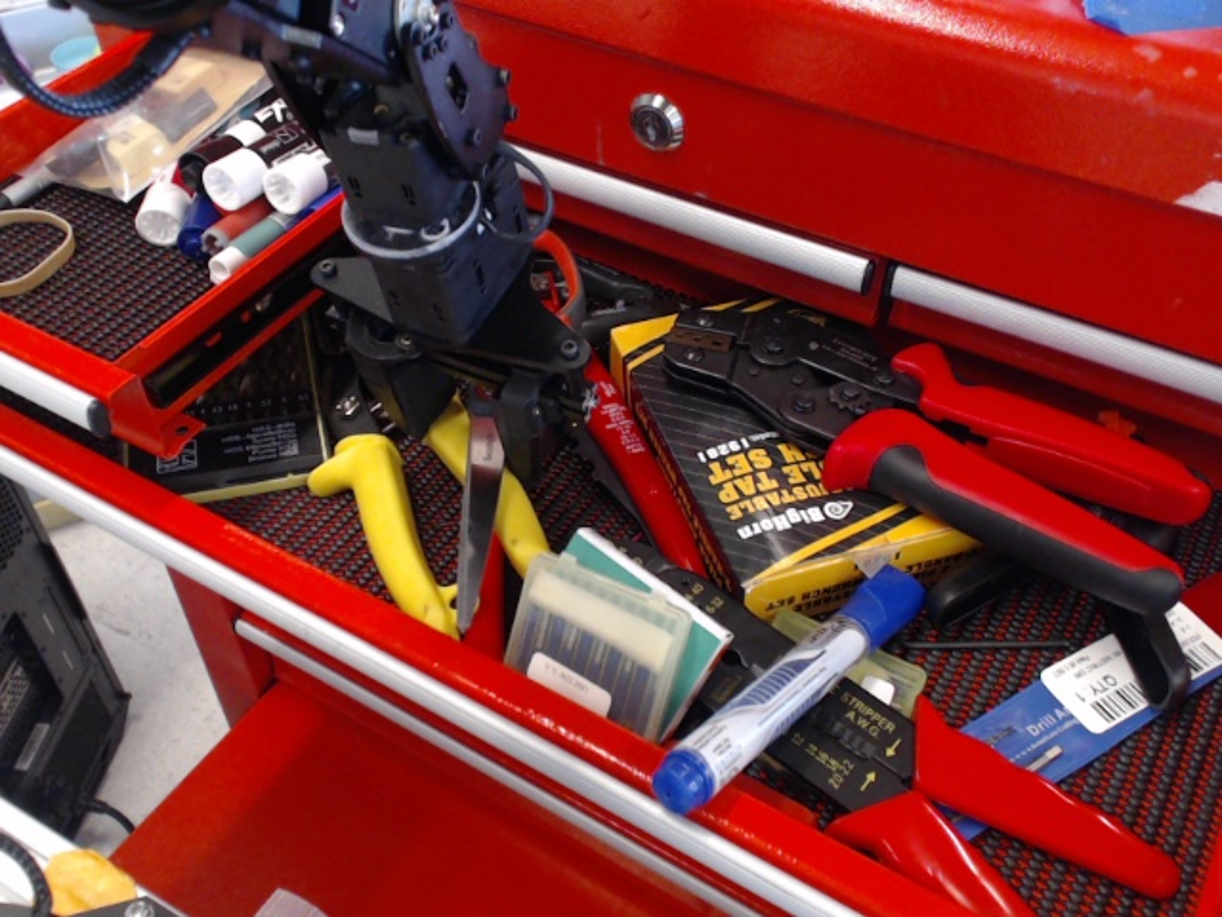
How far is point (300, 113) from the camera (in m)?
0.30
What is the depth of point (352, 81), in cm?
27.1
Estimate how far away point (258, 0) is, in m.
0.23
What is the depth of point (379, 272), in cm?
34.5
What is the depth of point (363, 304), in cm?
37.1
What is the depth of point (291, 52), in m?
0.25
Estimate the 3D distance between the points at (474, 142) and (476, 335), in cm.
6.7
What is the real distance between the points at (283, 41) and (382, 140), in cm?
6.0
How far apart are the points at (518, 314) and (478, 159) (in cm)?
6.0
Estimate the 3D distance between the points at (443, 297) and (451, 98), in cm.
6.4
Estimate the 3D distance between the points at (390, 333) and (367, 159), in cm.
9.2
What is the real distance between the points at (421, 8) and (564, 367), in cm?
11.2
